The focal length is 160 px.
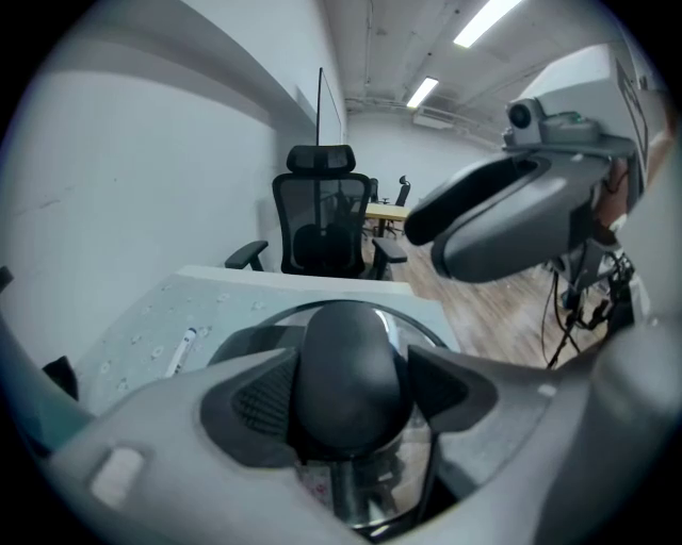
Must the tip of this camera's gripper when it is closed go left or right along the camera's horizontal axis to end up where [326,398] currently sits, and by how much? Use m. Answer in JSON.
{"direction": "left", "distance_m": 0.017}

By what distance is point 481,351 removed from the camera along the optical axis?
35.26 inches

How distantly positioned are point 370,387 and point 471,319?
1.59 meters

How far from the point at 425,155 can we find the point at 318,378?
15.678ft

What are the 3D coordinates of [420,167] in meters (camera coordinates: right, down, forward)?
(1.833, -2.625, 3.381)

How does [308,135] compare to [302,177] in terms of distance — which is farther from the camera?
[308,135]

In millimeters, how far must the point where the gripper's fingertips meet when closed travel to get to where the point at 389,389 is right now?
46

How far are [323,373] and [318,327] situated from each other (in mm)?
30

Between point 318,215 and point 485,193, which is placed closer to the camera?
point 485,193

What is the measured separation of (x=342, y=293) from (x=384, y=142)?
4.43 metres

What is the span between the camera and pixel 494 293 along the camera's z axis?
1.51 metres

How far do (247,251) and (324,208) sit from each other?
1.463 feet

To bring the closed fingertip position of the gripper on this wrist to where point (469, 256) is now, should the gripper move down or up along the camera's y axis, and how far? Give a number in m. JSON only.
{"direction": "up", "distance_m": 0.060}

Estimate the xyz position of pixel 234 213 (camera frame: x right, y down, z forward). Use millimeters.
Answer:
(-495, -264, 605)

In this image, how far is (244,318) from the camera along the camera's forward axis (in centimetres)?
21.8

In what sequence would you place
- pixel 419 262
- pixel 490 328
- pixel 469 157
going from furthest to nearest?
pixel 469 157 > pixel 419 262 > pixel 490 328

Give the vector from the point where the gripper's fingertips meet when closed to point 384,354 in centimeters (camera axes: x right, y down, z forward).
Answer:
(1.2, -0.9, -3.1)

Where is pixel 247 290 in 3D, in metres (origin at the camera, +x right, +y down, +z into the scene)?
(-0.189, 0.033, 0.278)

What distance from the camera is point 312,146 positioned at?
680 mm

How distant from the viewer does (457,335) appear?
1.04 m

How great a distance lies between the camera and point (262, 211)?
822 millimetres

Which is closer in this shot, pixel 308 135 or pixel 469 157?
pixel 308 135

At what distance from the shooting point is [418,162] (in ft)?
10.94

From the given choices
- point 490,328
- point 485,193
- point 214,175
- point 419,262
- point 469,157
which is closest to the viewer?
point 485,193

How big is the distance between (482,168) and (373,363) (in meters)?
0.14

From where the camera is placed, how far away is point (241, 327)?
20.4cm

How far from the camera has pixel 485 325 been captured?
1108mm
